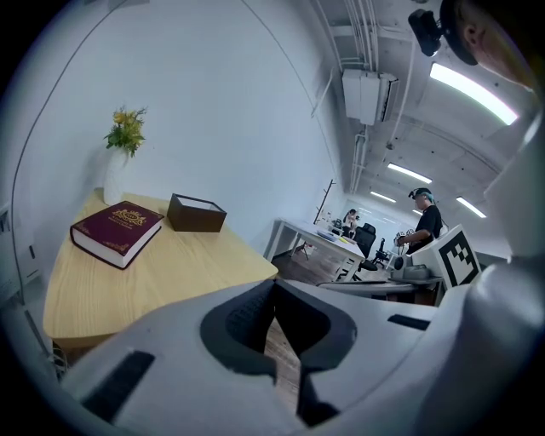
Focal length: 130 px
camera-to-spot at pixel (324, 234) distance (mm) = 1286
estimated depth of the spot at pixel (231, 257) (mm) = 409
the spot at pixel (379, 200) to the spot at pixel (266, 187) dist (mm) = 4200
range to the spot at pixel (236, 217) (mm) = 986
